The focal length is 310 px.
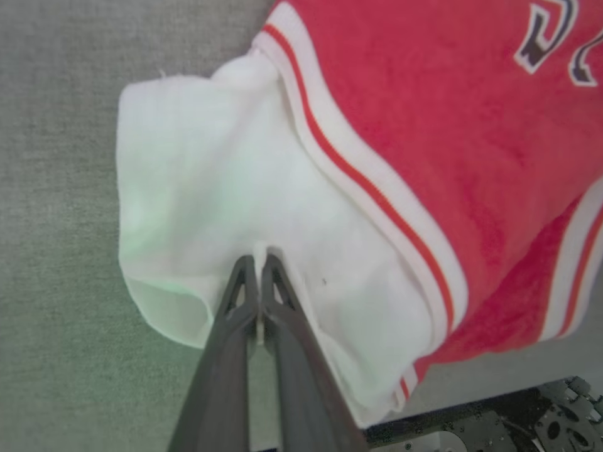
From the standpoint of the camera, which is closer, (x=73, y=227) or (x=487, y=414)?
(x=73, y=227)

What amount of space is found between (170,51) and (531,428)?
1.897ft

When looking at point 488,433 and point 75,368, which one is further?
point 488,433

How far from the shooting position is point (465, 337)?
16.4cm

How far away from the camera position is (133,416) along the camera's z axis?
4.68 inches

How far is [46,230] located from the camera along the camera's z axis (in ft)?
0.322

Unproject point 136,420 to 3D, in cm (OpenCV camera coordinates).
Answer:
(-6.8, 8.1, 12.0)

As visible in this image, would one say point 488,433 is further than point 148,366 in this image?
Yes

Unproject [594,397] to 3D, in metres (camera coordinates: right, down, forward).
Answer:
(0.397, 0.233, 0.450)

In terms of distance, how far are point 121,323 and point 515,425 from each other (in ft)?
1.756

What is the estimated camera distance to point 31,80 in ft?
0.289

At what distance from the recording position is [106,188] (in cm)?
10.3

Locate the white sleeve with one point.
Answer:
(212,188)

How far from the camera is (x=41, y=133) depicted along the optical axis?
0.092 meters

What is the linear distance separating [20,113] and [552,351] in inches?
11.16

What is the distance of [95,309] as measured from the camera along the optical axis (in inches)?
4.31

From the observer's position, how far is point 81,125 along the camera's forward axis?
96 mm
